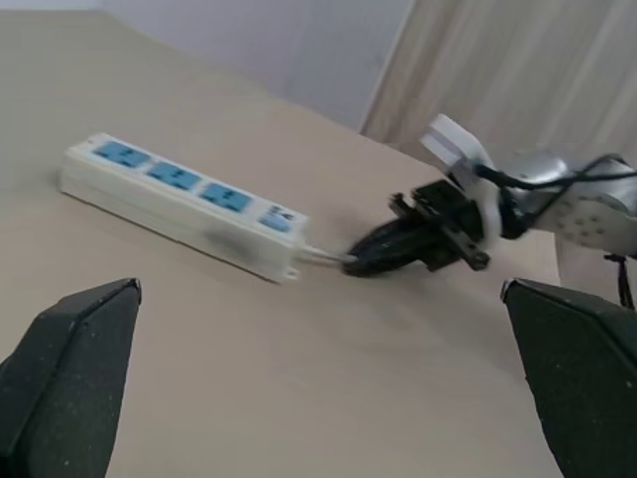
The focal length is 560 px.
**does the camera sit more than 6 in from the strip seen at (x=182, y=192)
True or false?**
true

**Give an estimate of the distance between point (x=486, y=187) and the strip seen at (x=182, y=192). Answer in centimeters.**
~21.8 cm

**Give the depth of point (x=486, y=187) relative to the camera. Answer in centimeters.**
~41.3 cm

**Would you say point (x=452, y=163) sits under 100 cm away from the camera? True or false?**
true

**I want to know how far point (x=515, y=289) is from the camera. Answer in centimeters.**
~10.5 cm

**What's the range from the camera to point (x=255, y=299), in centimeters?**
~36.5 cm

